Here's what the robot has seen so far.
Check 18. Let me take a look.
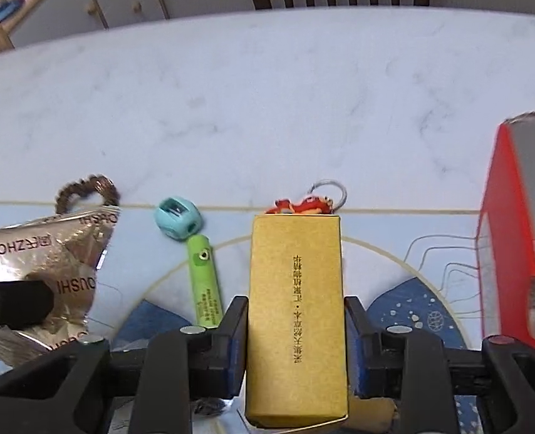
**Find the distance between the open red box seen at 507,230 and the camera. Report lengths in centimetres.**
21.1 centimetres

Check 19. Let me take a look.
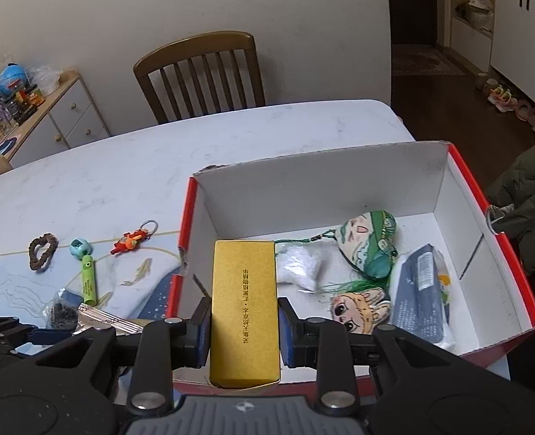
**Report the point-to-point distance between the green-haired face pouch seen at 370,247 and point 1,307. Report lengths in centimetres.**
55.7 centimetres

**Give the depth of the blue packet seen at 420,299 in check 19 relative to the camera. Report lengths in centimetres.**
25.5 centimetres

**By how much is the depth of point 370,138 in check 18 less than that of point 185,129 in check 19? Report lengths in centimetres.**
22.4 centimetres

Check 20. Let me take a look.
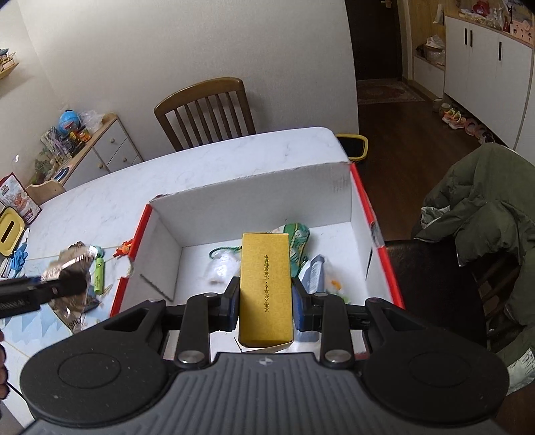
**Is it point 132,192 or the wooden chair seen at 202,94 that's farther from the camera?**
The wooden chair seen at 202,94

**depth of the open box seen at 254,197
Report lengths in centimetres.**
32.5 centimetres

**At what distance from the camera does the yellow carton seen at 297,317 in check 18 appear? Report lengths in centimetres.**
12.7 centimetres

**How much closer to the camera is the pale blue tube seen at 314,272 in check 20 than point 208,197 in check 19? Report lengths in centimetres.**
9.7 centimetres

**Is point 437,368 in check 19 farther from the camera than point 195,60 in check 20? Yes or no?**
No

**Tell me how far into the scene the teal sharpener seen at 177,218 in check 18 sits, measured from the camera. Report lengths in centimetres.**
34.4 centimetres

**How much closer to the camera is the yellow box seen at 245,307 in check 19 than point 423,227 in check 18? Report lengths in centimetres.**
19.4 centimetres

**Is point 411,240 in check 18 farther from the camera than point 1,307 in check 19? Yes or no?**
No

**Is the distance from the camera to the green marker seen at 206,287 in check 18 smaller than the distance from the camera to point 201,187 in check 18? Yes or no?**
Yes

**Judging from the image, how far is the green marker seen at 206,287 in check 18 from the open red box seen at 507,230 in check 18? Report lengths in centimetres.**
19.1 centimetres

